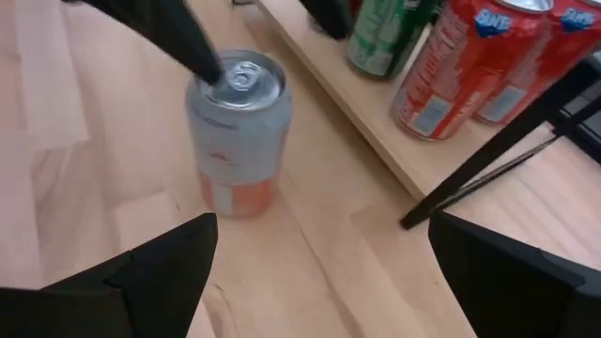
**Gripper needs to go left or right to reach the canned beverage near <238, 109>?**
left

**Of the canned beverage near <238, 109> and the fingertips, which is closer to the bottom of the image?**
the fingertips

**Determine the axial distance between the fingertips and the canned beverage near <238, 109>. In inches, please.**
2.7 inches

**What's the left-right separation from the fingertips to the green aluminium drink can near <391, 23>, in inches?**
right: 2.8 inches

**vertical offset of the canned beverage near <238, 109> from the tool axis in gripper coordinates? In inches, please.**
up: 1.2 inches

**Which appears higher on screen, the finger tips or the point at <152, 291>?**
the finger tips

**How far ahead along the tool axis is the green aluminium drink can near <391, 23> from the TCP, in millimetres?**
199 millimetres

